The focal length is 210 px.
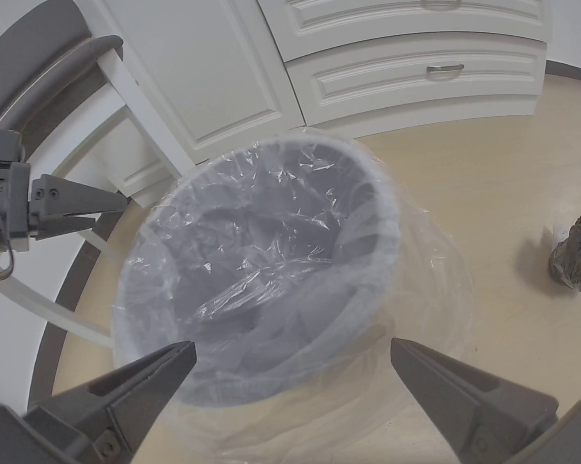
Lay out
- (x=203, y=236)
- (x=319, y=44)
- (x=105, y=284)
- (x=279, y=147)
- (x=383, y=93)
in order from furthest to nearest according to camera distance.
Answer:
(x=105, y=284) > (x=383, y=93) > (x=319, y=44) > (x=203, y=236) > (x=279, y=147)

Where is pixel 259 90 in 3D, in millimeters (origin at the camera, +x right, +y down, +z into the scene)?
(-79, -366, 488)

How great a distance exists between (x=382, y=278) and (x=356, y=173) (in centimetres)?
8.0

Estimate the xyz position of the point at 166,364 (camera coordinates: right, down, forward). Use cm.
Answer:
(-4.6, 4.8, 6.3)

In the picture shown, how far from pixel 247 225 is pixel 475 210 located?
1.349 ft

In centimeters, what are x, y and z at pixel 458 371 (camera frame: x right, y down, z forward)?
(5.6, 4.5, 5.0)

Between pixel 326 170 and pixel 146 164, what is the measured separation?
2.481 feet

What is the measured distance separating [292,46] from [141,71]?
40.3 centimetres

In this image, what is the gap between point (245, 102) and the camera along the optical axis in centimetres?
51.4

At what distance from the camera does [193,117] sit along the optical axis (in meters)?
0.540

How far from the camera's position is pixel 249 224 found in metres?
0.236

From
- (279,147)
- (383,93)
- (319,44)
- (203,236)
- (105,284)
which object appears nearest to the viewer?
(279,147)

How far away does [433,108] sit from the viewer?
49.0cm

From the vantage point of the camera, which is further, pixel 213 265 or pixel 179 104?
pixel 179 104

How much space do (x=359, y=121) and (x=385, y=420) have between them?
2.159 feet

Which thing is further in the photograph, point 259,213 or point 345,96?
point 345,96

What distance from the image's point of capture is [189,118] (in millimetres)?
541

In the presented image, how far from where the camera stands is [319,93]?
1.612 feet

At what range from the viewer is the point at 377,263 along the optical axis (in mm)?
97

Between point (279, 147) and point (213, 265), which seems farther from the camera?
point (213, 265)

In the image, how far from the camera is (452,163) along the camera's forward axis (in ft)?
1.361

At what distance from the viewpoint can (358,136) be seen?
591mm

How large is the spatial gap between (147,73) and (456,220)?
31.48 inches
